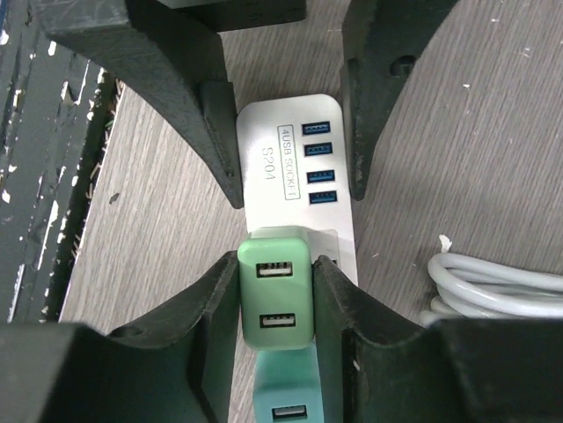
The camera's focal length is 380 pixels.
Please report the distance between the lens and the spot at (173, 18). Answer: Approx. 4.3 inches
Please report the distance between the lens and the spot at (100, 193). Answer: Approx. 8.3 inches
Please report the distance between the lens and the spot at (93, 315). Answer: Approx. 8.5 inches
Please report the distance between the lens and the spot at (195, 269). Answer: Approx. 8.3 inches
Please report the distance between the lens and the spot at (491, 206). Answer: Approx. 7.9 inches
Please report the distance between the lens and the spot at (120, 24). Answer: Approx. 3.3 inches
